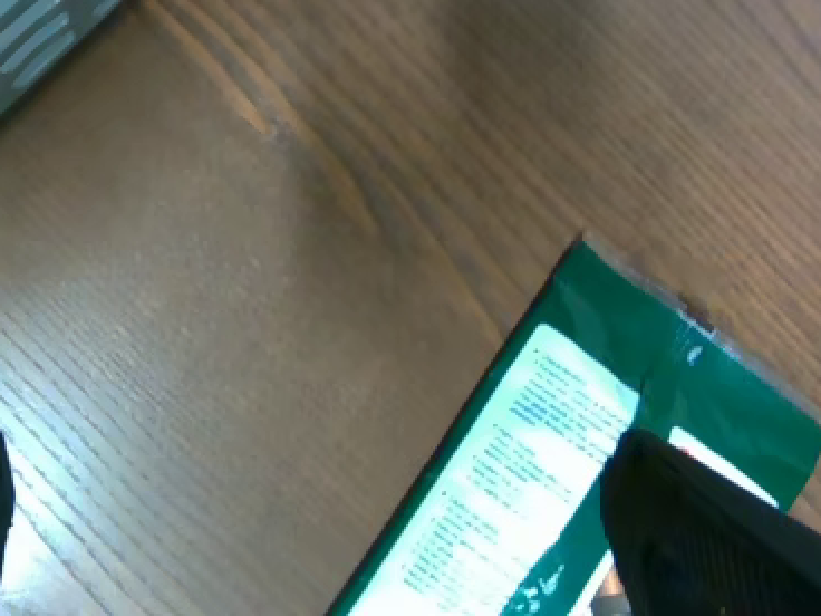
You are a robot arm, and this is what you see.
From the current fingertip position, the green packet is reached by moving 74 mm to the right, 170 mm down and 127 mm forward.
